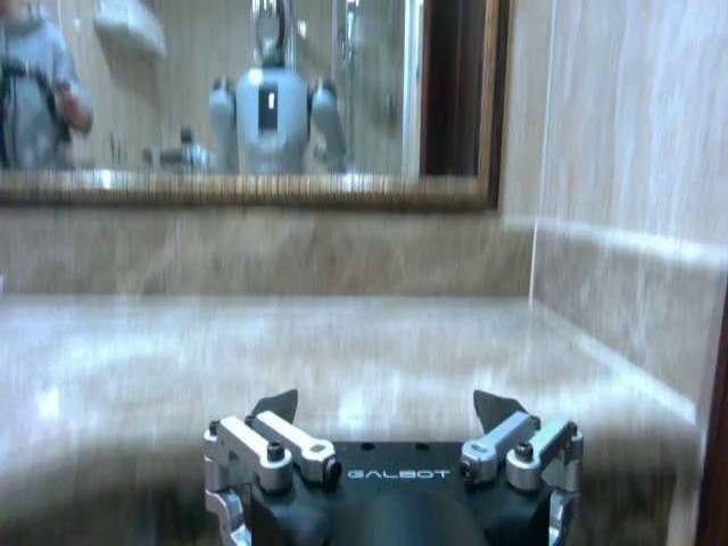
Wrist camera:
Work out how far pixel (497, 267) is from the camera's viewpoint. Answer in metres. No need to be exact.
0.72 metres.
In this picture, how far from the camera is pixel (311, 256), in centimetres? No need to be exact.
70 centimetres.
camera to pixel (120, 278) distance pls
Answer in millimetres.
685 millimetres.
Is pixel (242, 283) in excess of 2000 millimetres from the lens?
No.
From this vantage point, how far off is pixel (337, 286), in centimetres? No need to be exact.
71 centimetres.
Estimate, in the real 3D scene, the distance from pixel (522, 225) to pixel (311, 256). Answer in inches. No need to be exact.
16 inches.
